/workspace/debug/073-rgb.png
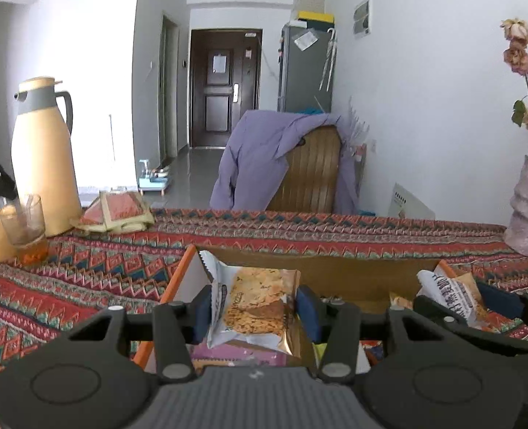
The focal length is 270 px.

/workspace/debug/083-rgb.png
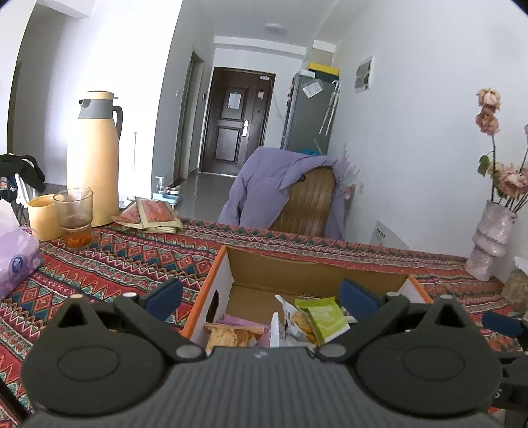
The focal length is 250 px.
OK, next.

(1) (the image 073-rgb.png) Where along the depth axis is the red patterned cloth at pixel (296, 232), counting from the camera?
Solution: The red patterned cloth at pixel (296, 232) sits about 50.5 cm away.
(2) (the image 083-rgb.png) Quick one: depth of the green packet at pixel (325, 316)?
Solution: Looks like 29.3 cm.
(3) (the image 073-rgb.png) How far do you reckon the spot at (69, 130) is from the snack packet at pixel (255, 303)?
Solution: They're about 59.2 cm apart.
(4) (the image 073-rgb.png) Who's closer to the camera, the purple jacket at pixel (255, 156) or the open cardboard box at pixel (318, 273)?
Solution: I'd say the open cardboard box.
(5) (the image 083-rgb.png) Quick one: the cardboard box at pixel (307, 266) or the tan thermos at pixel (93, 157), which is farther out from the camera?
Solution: The more distant is the tan thermos.
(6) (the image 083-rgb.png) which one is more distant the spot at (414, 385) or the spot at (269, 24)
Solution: That would be the spot at (269, 24).
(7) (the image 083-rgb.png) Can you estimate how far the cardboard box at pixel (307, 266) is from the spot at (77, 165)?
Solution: The distance is about 51.7 cm.
